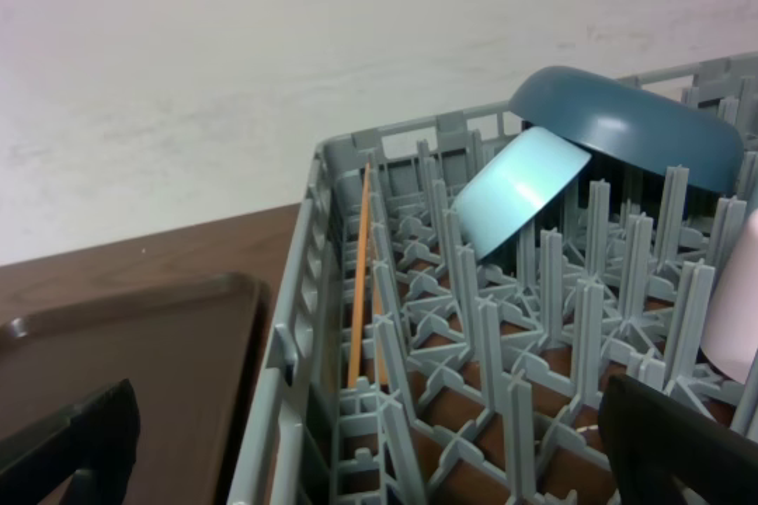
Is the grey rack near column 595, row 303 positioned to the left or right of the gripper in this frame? Right.
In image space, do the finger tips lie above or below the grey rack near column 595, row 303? Below.
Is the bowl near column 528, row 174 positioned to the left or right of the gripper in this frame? Right.
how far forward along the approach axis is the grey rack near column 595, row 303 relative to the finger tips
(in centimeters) 12.8 centimeters.
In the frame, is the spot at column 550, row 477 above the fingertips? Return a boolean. False.
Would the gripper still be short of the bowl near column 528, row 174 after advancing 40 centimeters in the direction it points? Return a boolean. False
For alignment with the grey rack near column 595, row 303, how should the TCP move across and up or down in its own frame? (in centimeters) 11.5 centimeters to the right, then 4.9 centimeters down.
